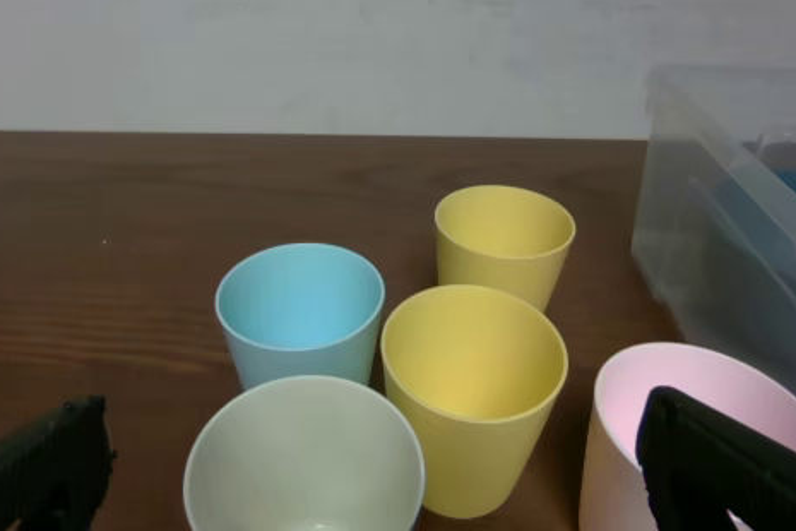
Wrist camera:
If a grasp were aimed at the exact centre of this view, on which side of the gripper would the container located at (772, 137) be, right or left?
Answer:
Right.
Which word, right or left, makes 'the pink cup located at (719, 379) is not to the ___ of the gripper' false from the camera's view?
Answer:
Right.
Tapping the container located at (772, 137) on its right edge sends it which way, away from the centre or toward the centre of the image?
Answer:
Toward the centre.
